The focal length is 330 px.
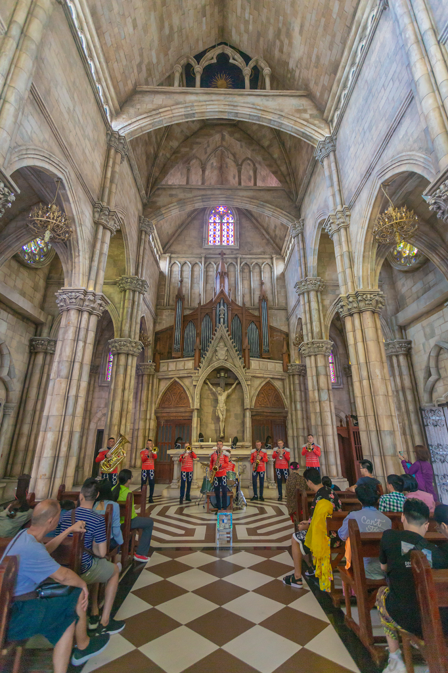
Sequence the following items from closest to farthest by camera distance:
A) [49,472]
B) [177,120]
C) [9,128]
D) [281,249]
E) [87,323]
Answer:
1. [9,128]
2. [49,472]
3. [87,323]
4. [177,120]
5. [281,249]

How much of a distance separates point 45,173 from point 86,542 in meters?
8.21

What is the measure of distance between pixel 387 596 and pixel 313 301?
11.6 m

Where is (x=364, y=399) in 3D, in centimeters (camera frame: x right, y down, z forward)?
(347, 155, 812)

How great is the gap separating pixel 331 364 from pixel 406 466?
1173 cm

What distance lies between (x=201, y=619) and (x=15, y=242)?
423 inches

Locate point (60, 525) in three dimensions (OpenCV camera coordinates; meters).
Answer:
(-1.58, 1.82, 3.17)

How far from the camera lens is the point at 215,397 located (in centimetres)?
1653

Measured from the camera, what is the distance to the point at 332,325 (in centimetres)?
1847

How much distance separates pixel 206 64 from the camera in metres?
14.1

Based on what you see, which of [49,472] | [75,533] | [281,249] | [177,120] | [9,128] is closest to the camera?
[75,533]

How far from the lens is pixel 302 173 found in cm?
1494

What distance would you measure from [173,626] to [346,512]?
6.89ft

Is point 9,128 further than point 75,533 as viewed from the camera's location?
Yes

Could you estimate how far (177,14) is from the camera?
11.6m

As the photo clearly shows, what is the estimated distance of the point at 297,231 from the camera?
15055mm

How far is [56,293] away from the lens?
887 centimetres

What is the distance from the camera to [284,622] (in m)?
3.13

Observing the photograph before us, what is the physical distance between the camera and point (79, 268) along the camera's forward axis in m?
8.94

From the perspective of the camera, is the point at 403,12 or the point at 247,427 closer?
the point at 403,12

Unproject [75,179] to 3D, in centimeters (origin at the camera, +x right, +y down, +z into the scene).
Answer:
(-387, -408, 858)

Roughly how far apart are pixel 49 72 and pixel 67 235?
351 cm

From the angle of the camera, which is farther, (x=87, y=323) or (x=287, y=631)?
(x=87, y=323)
